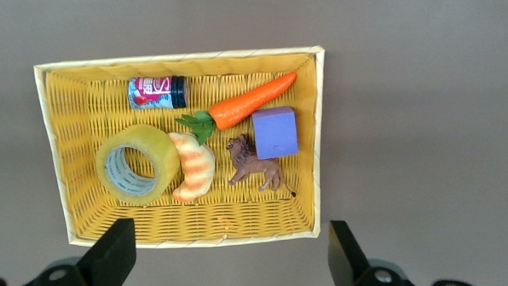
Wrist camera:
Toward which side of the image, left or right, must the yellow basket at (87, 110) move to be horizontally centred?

right

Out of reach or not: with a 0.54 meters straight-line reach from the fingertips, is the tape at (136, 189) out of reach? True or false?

False.

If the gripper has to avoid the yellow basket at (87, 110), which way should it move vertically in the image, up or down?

down

